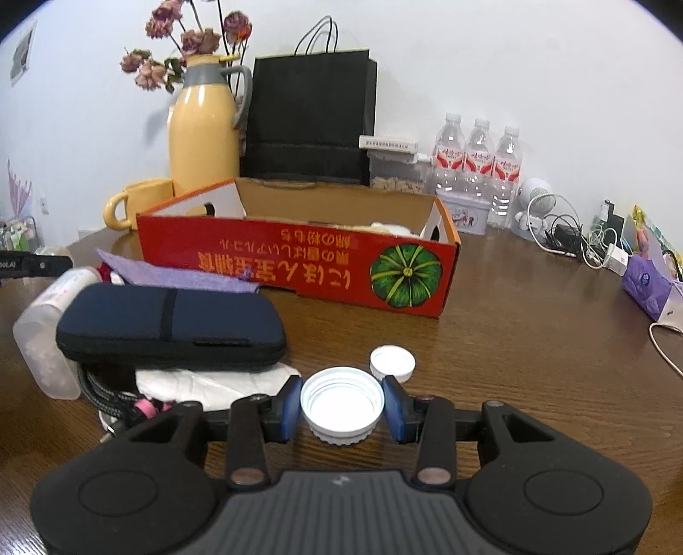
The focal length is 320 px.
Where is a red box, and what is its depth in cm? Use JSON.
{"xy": [299, 264], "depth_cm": 27.2}
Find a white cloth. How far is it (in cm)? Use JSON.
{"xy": [205, 383], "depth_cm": 15.4}
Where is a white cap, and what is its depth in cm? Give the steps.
Position in the image: (342, 405)
Edge pixels: (342, 366), (342, 445)
Apparent span = 445 − 366 = 79 px
Physical span ≈ 3.3 cm
Depth = focal length × physical span ÷ apparent span = 320 × 3.3 ÷ 79 = 13.4 cm
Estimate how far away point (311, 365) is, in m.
0.214
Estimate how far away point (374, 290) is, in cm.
27.0
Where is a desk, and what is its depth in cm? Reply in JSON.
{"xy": [533, 342], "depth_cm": 25.2}
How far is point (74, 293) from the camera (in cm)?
16.0
